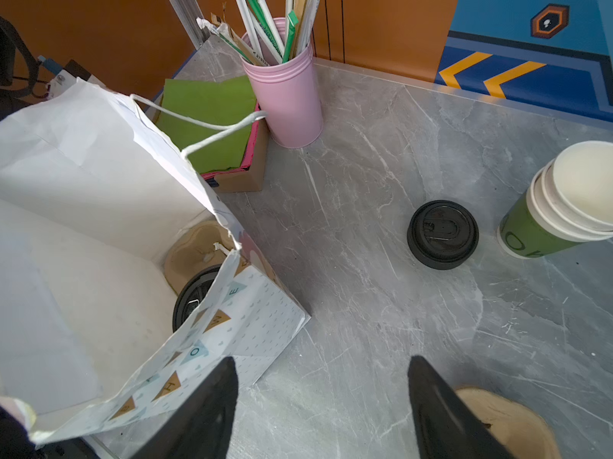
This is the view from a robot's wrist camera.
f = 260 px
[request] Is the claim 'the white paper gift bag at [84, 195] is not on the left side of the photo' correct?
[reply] no
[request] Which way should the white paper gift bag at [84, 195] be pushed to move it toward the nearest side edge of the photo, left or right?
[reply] left
